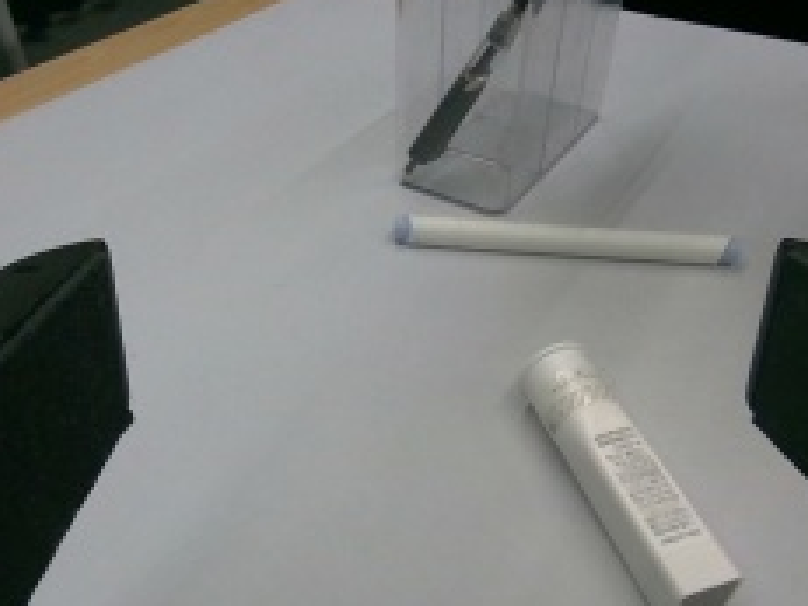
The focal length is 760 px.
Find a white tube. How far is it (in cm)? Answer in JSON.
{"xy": [687, 576], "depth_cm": 19.5}
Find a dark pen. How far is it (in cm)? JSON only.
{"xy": [428, 145], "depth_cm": 35.5}
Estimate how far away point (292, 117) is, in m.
0.44
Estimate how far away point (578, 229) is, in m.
0.33
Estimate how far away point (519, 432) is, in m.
0.26
